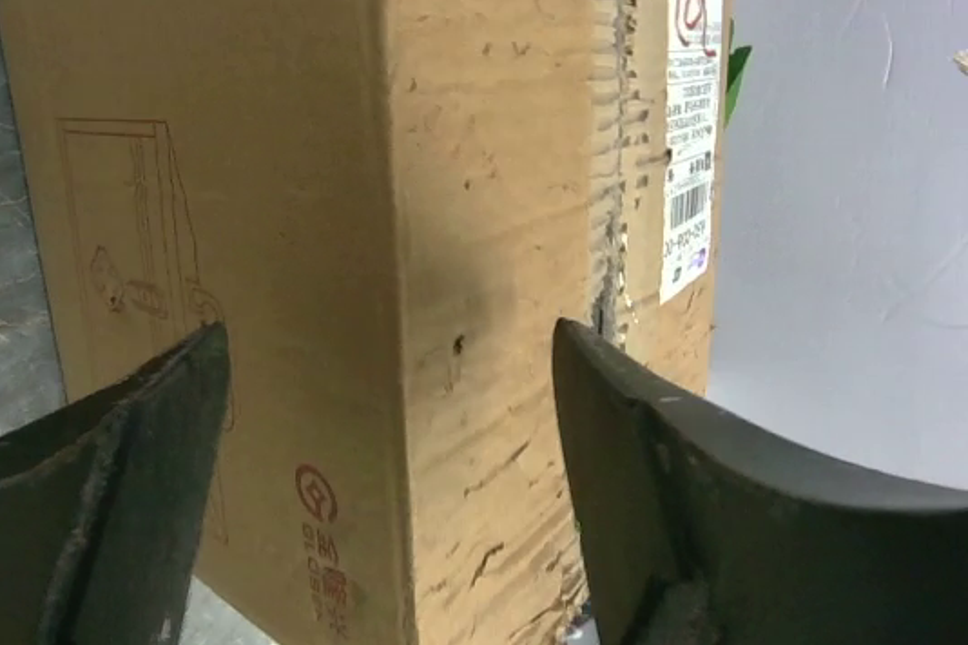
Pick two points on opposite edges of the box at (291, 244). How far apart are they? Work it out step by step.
True span: about 24.5 cm
Opposite edges: (40, 244), (711, 244)
Span in pixels = 711 - 40 = 671 px
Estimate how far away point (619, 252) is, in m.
0.208
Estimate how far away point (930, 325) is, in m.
0.697
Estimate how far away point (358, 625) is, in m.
0.172
